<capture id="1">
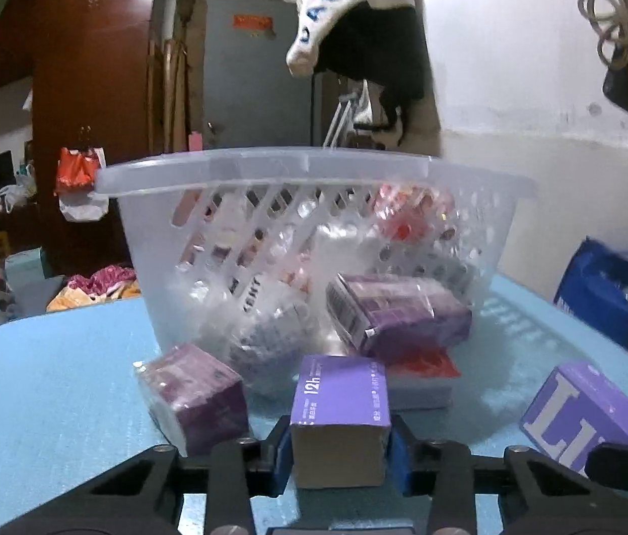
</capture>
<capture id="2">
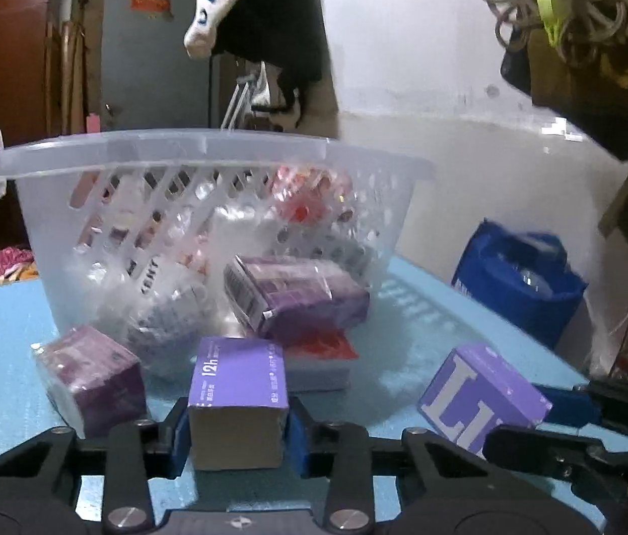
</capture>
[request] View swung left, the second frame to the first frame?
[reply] Yes
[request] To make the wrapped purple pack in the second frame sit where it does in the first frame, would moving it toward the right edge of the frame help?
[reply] Yes
